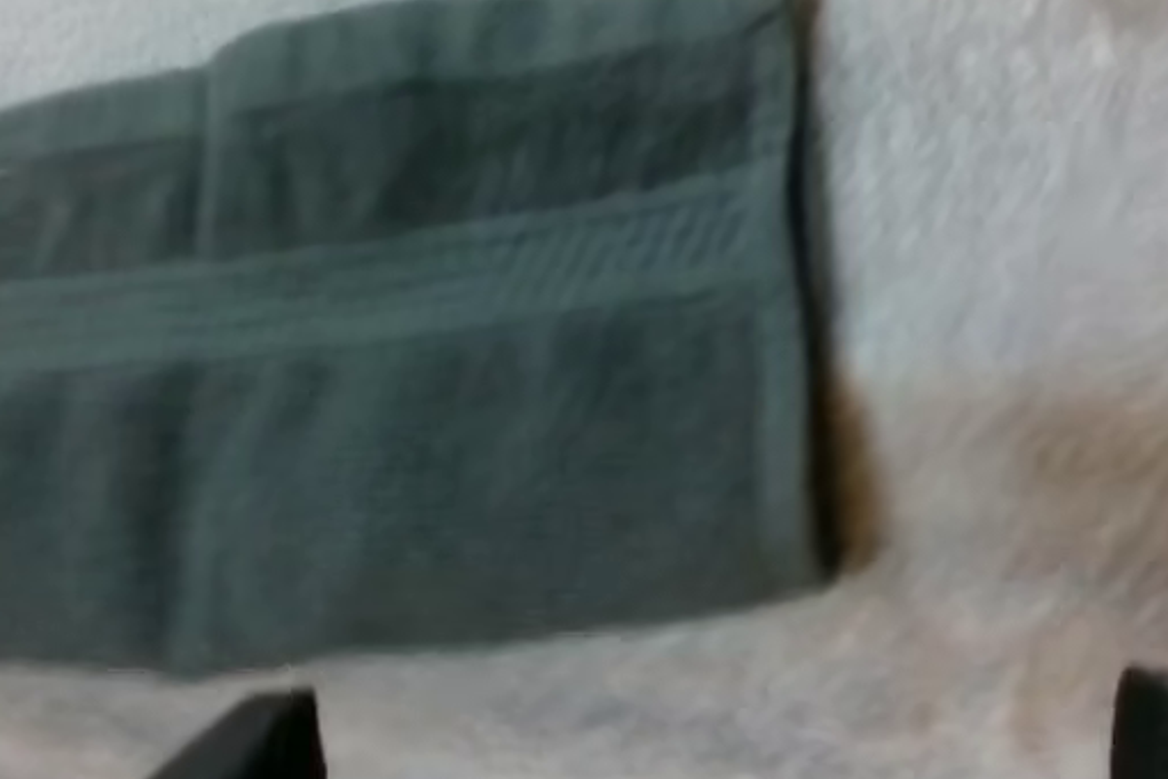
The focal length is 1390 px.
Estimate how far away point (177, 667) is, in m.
0.332
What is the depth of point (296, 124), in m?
0.327
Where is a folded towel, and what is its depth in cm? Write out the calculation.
Location: (392, 422)
Edges: (311, 21), (381, 647)
Apparent span = sqrt((381 - 311)^2 + (647 - 21)^2) = 630 px
Actual span: about 14.6 cm
Depth = focal length * actual span / apparent span = 1390 * 14.6 / 630 = 32.2 cm
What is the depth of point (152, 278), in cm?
34.3
